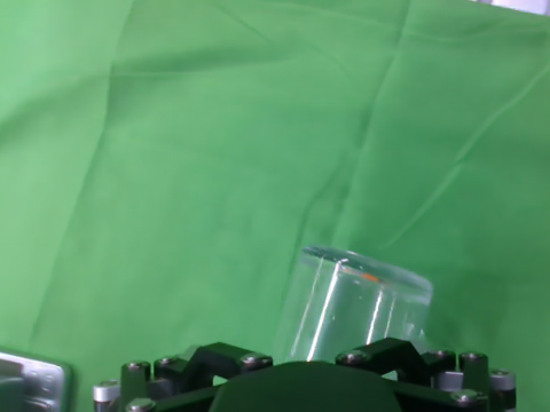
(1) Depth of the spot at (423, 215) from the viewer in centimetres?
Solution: 30.1 centimeters
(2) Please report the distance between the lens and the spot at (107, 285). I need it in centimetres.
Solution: 35.9 centimeters
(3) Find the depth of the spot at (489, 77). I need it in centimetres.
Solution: 29.5 centimeters
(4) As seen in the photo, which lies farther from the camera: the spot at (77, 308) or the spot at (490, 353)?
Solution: the spot at (77, 308)
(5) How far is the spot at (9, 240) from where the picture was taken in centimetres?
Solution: 38.4 centimeters
